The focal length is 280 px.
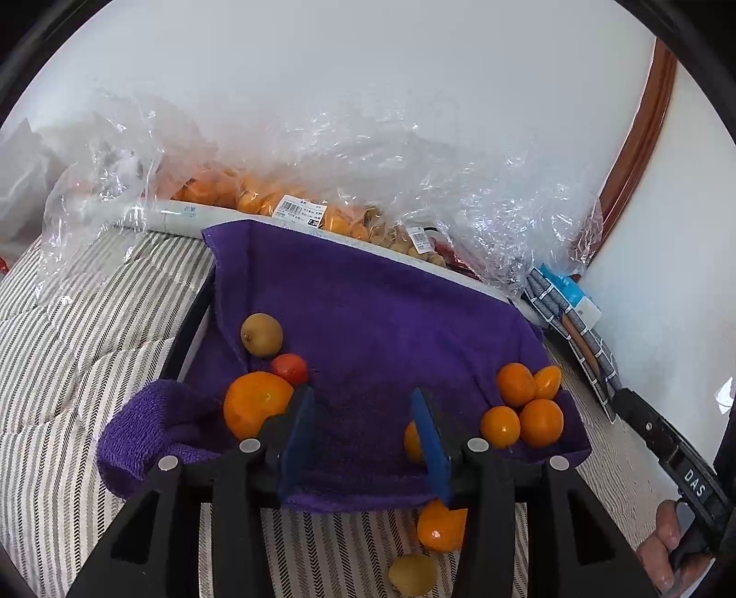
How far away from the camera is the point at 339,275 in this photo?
256 millimetres

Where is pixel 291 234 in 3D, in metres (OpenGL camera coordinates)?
(-0.065, 0.075, -0.240)

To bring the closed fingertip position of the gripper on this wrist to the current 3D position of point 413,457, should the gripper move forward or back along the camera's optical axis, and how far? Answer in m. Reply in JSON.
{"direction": "forward", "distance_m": 0.024}

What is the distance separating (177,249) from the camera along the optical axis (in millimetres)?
220

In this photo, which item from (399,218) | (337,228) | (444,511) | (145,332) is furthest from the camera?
(399,218)

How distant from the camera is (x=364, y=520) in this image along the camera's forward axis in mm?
126

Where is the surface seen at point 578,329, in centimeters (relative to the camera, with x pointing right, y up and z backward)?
(32.1, -1.6, -33.5)

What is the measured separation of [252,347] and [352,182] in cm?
27.5

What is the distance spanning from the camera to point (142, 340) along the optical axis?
147 millimetres

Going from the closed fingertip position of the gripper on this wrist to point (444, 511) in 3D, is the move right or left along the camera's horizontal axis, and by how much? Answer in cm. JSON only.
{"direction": "right", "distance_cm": 4.2}

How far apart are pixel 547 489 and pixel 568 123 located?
24.49 inches

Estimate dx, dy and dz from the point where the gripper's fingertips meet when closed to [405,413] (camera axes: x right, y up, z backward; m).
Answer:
(0.028, -0.030, -0.055)

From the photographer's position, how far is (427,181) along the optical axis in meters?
0.356

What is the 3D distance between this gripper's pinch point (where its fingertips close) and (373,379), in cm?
6.7

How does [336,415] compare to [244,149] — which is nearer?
[336,415]

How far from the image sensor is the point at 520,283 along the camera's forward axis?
345mm

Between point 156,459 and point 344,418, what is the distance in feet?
0.367

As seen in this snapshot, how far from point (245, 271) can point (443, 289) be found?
19.7cm

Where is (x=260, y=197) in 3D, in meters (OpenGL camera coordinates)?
(-0.125, 0.146, -0.301)

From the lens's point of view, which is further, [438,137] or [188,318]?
[438,137]

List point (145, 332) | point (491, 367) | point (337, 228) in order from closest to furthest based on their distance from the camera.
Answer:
point (145, 332) < point (491, 367) < point (337, 228)

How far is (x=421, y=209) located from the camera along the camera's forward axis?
34.7 cm

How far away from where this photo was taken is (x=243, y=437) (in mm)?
118

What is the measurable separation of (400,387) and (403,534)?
10.5 cm

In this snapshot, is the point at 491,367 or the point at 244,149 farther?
the point at 244,149

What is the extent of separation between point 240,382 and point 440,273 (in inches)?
9.94

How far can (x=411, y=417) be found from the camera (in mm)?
185
